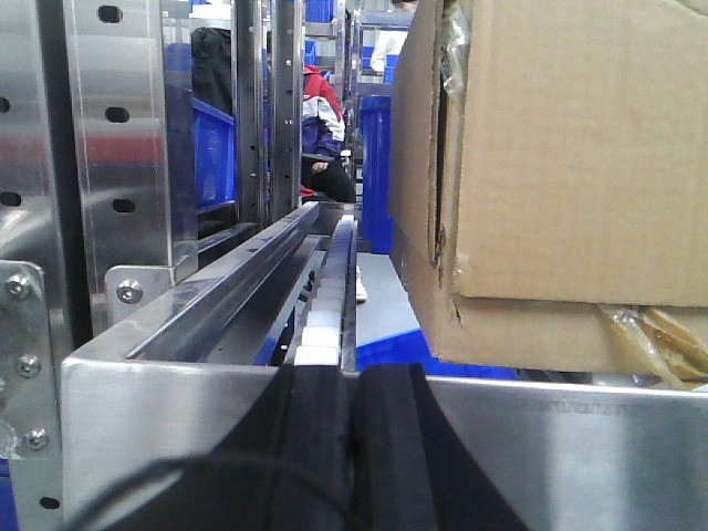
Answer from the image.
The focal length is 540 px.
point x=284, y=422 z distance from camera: 0.083 meters
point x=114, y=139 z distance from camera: 0.294 meters
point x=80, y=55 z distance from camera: 0.283 meters
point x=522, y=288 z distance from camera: 0.257 meters
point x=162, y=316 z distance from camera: 0.248 meters
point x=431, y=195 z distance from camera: 0.288 meters
